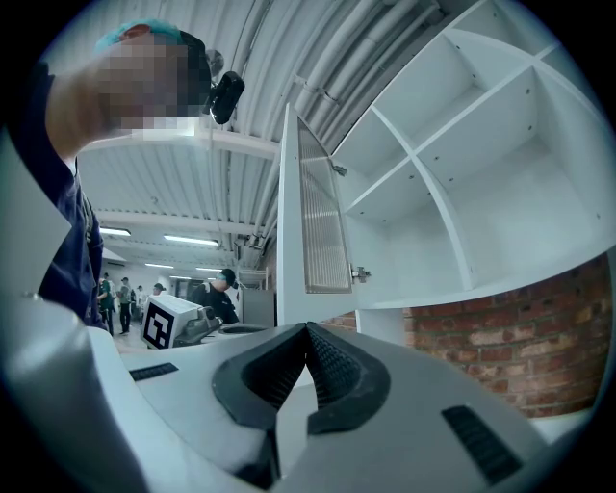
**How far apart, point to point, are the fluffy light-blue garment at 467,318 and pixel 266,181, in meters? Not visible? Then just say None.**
None

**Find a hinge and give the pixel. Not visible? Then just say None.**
361,275

